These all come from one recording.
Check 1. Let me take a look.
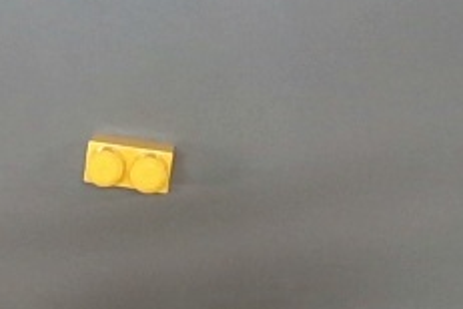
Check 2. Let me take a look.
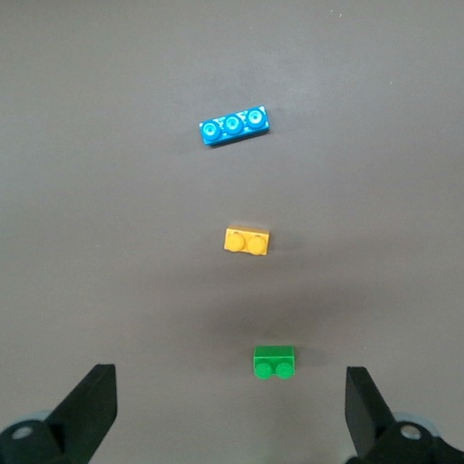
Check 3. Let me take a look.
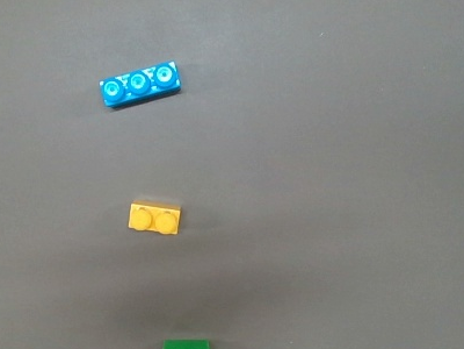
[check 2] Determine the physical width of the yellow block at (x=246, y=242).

1.5 in

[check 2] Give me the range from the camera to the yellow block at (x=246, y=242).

22.2 in

